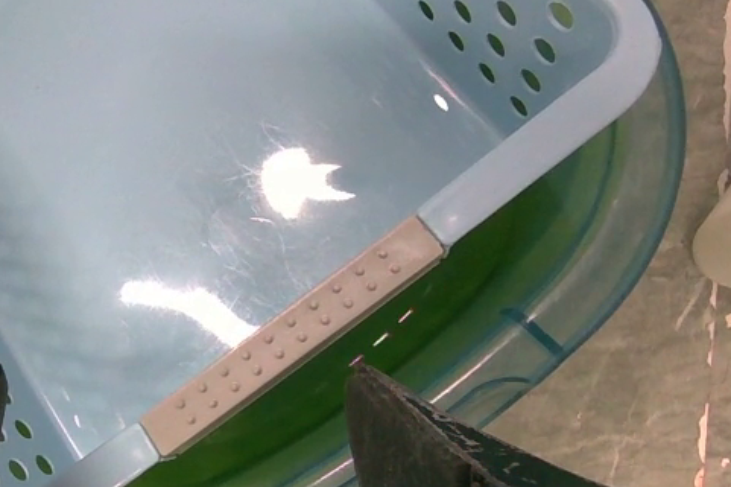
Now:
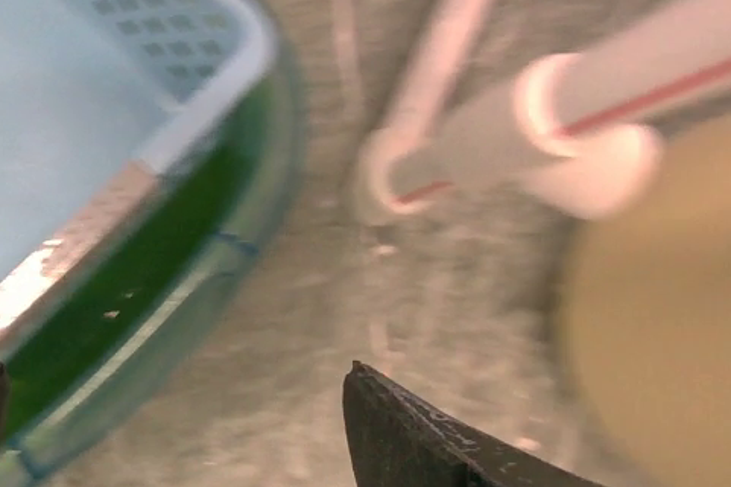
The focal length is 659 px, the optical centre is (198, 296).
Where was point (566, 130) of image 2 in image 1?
out of view
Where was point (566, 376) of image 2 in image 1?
out of view
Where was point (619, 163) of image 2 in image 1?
out of view
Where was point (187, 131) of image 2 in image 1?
[501, 181]
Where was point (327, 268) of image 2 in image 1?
[641, 331]
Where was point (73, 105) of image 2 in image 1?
[339, 102]
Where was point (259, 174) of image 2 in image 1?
[593, 238]
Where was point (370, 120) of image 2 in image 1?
out of view
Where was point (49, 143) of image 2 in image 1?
[303, 147]
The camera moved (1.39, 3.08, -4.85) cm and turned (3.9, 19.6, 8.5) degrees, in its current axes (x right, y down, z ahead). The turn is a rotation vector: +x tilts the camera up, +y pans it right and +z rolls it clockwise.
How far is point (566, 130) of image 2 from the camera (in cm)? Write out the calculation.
Match in image 1: out of view, so can't triangulate
Depth ~ 20.1 cm
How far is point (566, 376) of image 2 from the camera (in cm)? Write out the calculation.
Match in image 1: out of view, so can't triangulate
Depth ~ 39.1 cm
